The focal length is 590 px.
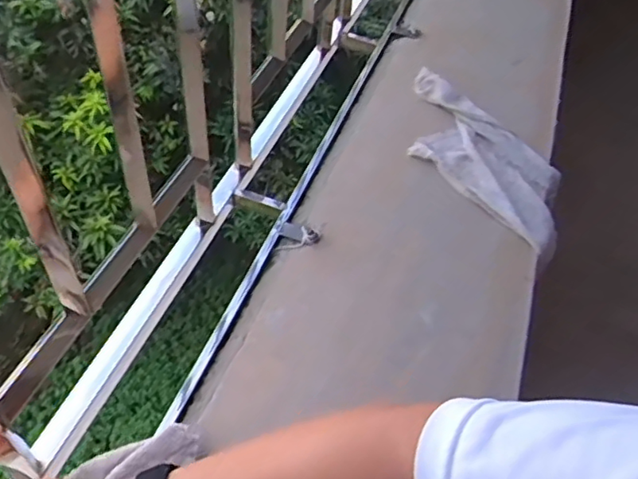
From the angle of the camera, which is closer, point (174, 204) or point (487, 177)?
point (174, 204)

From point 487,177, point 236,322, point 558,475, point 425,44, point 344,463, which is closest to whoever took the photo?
point 558,475

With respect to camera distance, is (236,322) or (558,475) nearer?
(558,475)

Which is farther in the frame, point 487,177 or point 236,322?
point 487,177

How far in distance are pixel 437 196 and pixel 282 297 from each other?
255 mm

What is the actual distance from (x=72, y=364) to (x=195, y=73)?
33.4 centimetres

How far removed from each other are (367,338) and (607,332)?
4.366 feet

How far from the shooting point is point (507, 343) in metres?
0.611

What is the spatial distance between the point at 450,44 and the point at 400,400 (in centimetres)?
70.7

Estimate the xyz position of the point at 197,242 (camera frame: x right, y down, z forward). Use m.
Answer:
(-0.138, 0.003, 0.672)

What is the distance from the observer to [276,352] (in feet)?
1.909

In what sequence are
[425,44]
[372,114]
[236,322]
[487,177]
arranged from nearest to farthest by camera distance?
[236,322]
[487,177]
[372,114]
[425,44]

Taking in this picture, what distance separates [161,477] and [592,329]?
5.182ft

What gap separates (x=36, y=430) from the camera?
644 mm

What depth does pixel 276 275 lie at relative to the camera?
0.643 metres

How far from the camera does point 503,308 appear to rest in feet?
2.103

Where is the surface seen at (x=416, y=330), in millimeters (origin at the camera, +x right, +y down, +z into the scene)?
(100, 93, 608)

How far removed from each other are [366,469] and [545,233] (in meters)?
0.477

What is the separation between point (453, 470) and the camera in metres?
0.306

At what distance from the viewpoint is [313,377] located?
0.573 metres

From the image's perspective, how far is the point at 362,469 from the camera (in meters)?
0.331

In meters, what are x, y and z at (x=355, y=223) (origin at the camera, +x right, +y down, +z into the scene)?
(0.044, -0.019, 0.719)

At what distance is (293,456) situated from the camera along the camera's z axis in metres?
0.343
